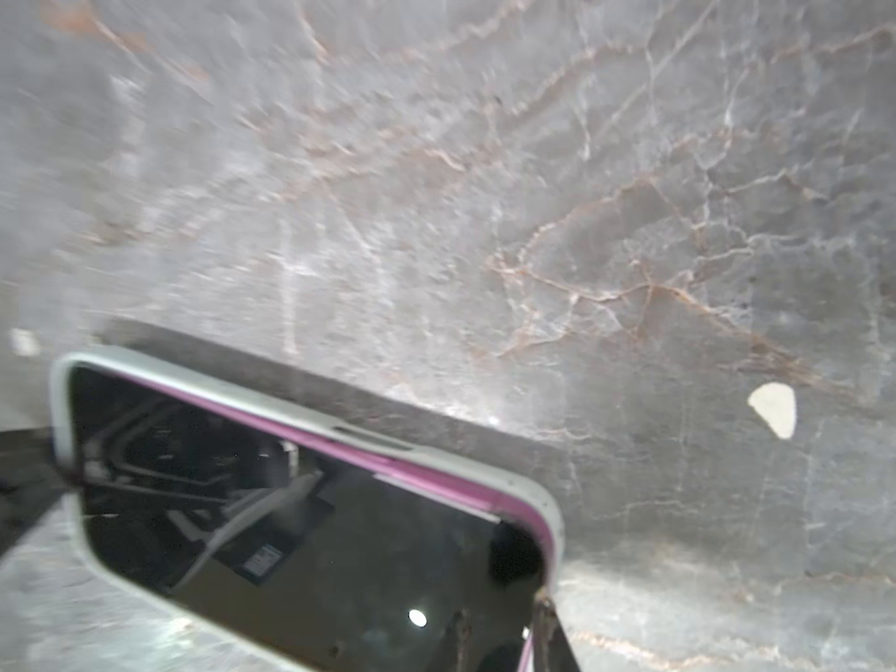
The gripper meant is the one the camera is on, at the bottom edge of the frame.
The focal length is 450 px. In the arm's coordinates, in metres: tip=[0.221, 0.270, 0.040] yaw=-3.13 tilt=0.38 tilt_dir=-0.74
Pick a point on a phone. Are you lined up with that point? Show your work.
Phone: at (296, 537)
Where the gripper would land: (516, 583)
Offset right in the image ≈ -0.064 m
Offset up in the image ≈ 0.003 m
Image right, in the arm's axes = (cos(yaw), sin(yaw)) = (cos(-3.13), sin(-3.13)) = (-1.000, -0.012)
Image up, in the arm's axes = (-sin(yaw), cos(yaw)) = (0.012, -1.000)
Move = offset right * image right + offset up * image up = -0.064 * (-1.000, -0.012) + 0.003 * (0.012, -1.000) = (0.064, -0.002) m
Goal = tip + move = (0.221, 0.270) + (0.064, -0.002) = (0.285, 0.268) m
Length of the move = sqrt(0.064^2 + (-0.002)^2) = 0.064 m
Lined up (within 0.02 m)? 0.064 >= 0.02, so no
